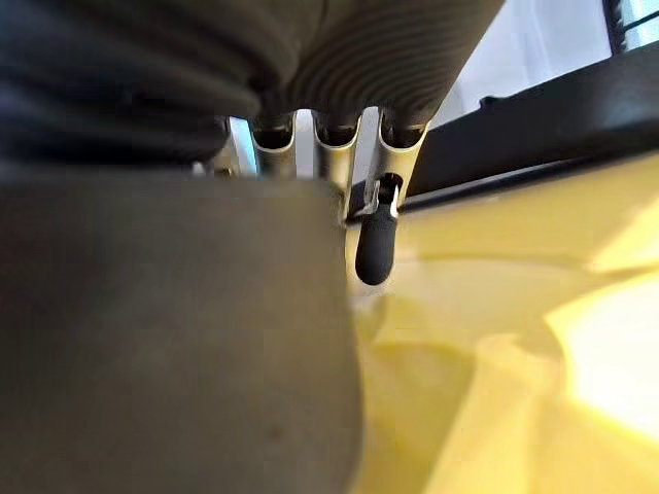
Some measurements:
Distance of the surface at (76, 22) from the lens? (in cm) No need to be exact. around 4 cm
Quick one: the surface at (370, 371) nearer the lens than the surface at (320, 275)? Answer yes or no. no
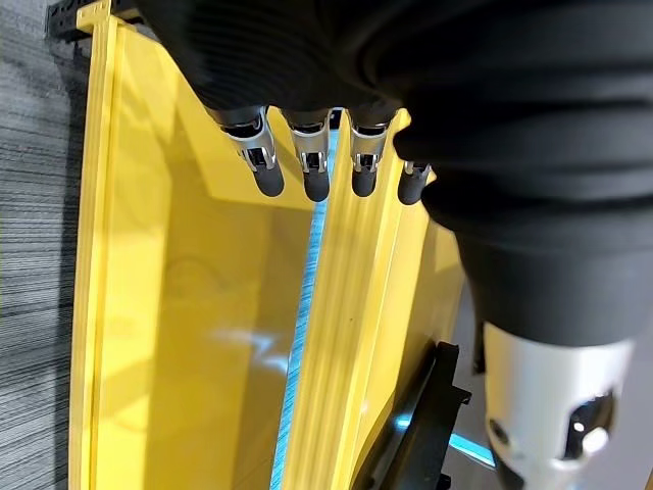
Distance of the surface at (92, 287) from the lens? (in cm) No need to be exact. around 33 cm
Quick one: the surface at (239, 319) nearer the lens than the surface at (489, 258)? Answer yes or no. no
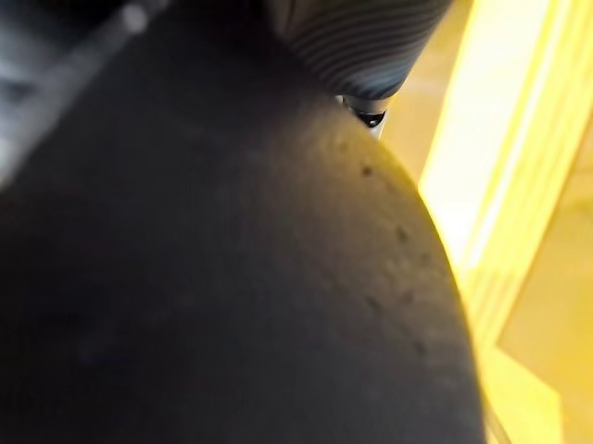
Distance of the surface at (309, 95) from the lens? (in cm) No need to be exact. around 6 cm
